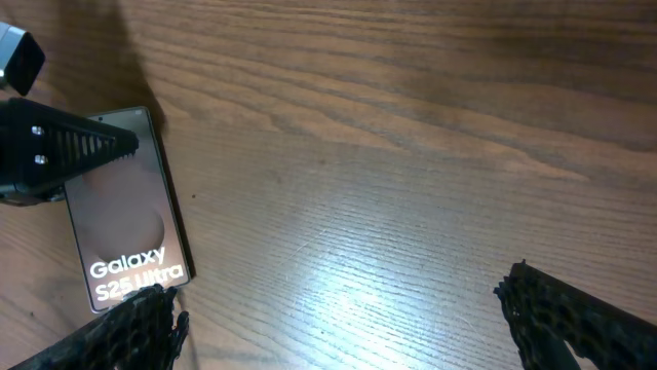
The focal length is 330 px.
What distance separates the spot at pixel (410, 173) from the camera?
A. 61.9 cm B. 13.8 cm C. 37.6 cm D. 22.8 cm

D

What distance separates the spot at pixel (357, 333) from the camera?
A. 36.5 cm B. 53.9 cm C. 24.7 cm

C

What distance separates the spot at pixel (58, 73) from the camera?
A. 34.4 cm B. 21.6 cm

A

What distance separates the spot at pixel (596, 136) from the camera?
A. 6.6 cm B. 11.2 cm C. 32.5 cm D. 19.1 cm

D

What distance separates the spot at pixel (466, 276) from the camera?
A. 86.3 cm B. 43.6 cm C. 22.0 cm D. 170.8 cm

C

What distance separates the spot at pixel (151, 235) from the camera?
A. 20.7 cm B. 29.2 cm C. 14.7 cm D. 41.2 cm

B

